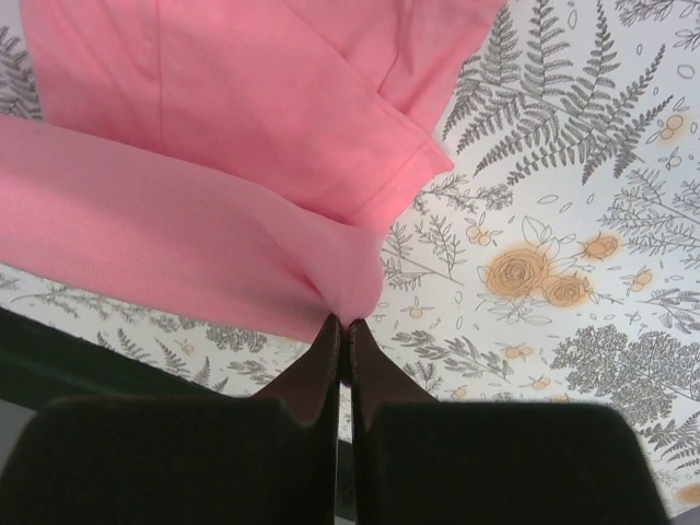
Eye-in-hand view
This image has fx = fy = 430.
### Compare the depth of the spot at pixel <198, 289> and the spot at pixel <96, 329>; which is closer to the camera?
The spot at pixel <198, 289> is in front.

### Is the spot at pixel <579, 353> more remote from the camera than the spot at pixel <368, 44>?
Yes

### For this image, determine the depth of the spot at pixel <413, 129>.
It's 23.2 centimeters away.

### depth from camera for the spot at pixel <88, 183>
It's 15.4 centimeters away.

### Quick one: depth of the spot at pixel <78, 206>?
Depth: 15.0 centimeters.

